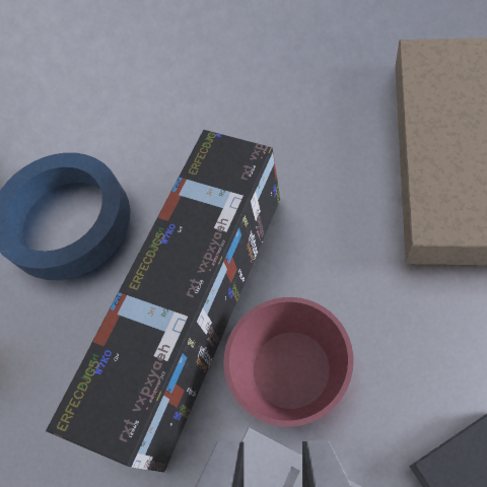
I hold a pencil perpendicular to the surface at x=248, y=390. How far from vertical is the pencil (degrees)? 70°.
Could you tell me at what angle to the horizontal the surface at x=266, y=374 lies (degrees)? 0°.
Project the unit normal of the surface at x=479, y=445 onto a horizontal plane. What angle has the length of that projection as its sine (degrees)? 0°.
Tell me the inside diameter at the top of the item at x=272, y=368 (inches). 3 inches.
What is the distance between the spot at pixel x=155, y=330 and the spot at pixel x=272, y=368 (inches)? 4 inches.
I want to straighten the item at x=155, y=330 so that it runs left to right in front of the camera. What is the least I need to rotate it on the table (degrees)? 68°.
